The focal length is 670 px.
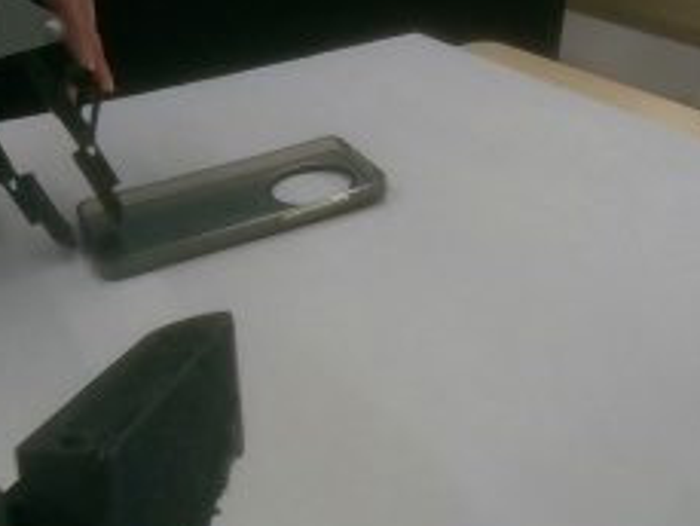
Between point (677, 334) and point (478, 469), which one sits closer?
point (478, 469)

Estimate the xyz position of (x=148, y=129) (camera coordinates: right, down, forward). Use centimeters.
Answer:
(-14.3, -9.5, 50.9)

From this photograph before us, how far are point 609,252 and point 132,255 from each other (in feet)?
0.809

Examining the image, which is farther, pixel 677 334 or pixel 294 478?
pixel 677 334

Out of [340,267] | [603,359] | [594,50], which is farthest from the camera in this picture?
[594,50]

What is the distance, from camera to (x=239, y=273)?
343 mm

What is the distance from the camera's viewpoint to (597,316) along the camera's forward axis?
0.955ft

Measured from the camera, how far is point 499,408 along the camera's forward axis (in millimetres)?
251

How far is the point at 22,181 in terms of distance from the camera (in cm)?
35.6

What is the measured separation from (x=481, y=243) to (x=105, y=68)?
0.212 m

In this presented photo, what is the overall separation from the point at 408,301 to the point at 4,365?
0.577 ft

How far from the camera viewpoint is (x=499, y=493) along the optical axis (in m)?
0.218

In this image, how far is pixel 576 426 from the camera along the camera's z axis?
0.781 feet

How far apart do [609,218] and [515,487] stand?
0.650ft

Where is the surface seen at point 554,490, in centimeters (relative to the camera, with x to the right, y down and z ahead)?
(7.0, 7.8, 21.5)

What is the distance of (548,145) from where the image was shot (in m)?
0.451

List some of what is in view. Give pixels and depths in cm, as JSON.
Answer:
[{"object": "case", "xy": [227, 203], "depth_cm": 40.5}]

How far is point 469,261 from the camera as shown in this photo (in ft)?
1.110
